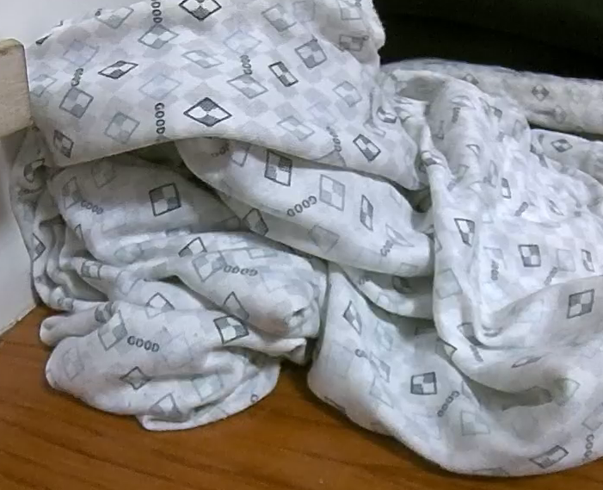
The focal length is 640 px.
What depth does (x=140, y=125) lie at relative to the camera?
177 mm

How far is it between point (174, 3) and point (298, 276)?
0.09 meters

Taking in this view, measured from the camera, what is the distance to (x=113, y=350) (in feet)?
0.58

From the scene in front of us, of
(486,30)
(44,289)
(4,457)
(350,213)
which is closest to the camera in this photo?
(4,457)

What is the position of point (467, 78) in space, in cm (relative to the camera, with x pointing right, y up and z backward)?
(10.3, 10.7, -38.8)

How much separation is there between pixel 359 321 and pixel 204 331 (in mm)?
53

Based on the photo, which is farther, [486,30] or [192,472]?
[486,30]

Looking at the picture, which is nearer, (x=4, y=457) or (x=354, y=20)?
(x=4, y=457)

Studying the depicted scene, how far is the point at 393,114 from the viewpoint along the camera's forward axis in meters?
0.24

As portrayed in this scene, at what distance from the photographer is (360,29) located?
22.4cm

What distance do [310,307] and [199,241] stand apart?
40 millimetres

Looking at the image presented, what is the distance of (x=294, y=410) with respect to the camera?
0.20 meters

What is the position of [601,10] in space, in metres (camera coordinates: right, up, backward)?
(0.186, 0.156, -0.358)

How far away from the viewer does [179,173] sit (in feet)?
0.66

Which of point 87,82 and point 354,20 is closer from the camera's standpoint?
point 87,82

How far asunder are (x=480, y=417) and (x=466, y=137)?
0.387 feet

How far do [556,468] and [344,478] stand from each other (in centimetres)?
6.2

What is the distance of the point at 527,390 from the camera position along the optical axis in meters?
0.17

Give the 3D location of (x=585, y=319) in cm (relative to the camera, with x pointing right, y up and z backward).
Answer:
(8.7, -1.9, -18.5)

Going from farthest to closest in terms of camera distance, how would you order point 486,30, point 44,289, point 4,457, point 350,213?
point 486,30 > point 44,289 > point 350,213 > point 4,457

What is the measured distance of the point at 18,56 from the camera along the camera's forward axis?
0.16 metres

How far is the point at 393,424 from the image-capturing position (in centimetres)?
17.8

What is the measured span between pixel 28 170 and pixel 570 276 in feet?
0.71
